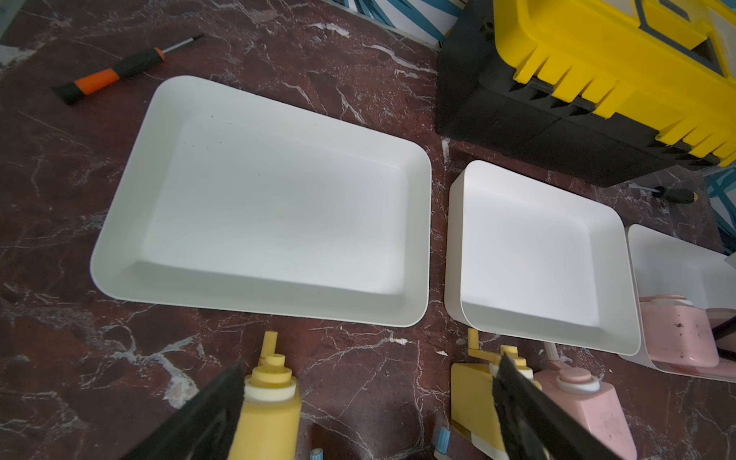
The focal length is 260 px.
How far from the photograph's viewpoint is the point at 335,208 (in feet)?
0.942

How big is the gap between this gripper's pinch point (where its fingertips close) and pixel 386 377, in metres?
0.192

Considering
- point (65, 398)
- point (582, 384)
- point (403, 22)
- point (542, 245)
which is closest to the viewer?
point (65, 398)

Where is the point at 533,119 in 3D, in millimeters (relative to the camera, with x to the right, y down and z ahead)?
(195, -121, 302)

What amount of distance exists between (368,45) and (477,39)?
0.155m

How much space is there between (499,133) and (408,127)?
11.8 centimetres

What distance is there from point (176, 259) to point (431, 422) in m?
0.289

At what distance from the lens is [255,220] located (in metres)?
0.259

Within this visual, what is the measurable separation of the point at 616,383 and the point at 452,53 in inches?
18.82

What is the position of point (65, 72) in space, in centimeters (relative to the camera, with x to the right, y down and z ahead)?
(-28.4, -13.8, 24.2)

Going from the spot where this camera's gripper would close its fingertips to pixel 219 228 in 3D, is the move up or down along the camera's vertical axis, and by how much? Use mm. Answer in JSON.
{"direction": "up", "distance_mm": 52}

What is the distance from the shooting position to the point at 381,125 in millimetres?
336

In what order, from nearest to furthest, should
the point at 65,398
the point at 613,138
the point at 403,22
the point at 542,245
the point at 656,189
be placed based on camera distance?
the point at 65,398
the point at 613,138
the point at 542,245
the point at 403,22
the point at 656,189

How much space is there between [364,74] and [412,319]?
0.299m

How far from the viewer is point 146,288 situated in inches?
8.25

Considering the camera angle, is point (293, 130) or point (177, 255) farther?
point (293, 130)

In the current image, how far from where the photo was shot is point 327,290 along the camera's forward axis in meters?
0.264

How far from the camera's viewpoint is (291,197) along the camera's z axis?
0.276 metres

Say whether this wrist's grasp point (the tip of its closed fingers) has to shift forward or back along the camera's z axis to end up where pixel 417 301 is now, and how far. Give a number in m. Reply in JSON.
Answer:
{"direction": "forward", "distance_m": 0.165}

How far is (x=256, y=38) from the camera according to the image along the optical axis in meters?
0.311

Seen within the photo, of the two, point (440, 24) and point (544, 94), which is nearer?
point (544, 94)

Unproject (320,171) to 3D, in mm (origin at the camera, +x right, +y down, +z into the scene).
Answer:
(-53, -61, 292)

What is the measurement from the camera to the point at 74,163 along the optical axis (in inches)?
8.95

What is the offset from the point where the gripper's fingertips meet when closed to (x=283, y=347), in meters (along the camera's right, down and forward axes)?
(-0.079, 0.053, 0.146)

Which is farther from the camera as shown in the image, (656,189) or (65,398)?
(656,189)

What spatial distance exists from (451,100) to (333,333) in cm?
29.6

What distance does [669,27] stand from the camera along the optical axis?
9.74 inches
